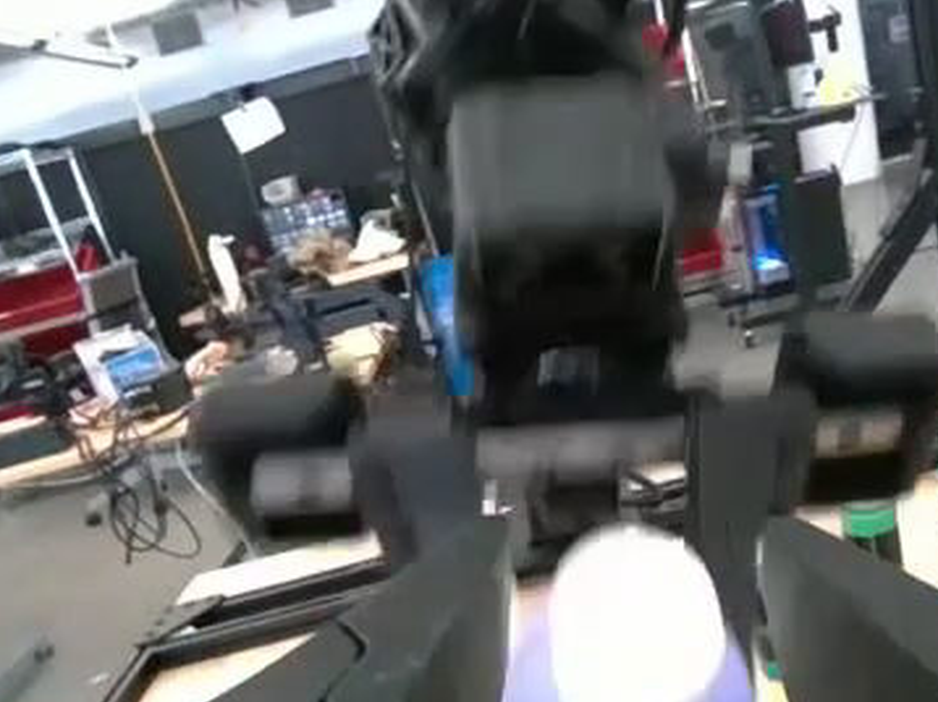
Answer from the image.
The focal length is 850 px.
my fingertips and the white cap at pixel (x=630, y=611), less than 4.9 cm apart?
yes
